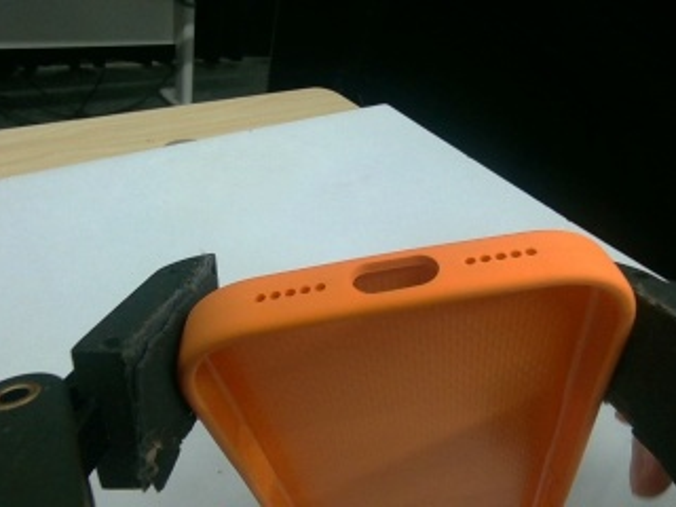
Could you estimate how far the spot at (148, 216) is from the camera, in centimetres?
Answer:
31 cm, roughly.
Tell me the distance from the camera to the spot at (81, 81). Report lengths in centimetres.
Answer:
Depth: 178 cm.
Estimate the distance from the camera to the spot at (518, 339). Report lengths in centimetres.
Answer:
About 8 cm from the camera.
